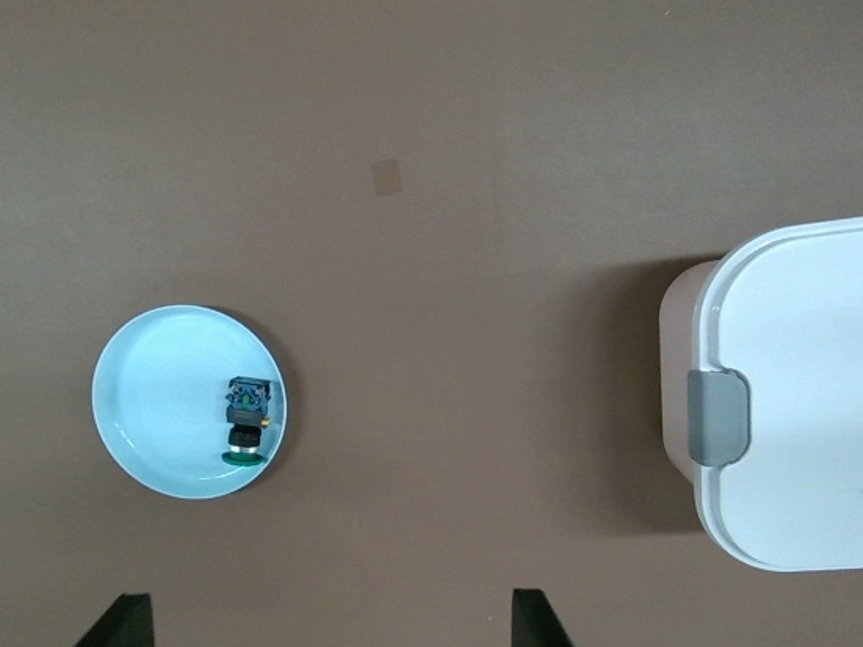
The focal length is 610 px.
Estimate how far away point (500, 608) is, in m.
0.594
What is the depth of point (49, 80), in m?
0.540
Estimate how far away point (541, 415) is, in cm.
56.0
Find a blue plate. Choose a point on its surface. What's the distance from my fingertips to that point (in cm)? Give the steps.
Where the fingertips would meet: at (336, 602), depth ≈ 16.4 cm
Blue plate: at (166, 367), depth ≈ 57.3 cm
Ahead = object depth − fingertip depth = 57.3 − 16.4 = 40.9 cm
Right of the fingertips ≈ -18.6 cm
Down from the fingertips ≈ -6.8 cm
Distance = √(ahead² + right² + down²) = √(40.9² + (-18.6)² + (-6.8)²) = 45.4 cm
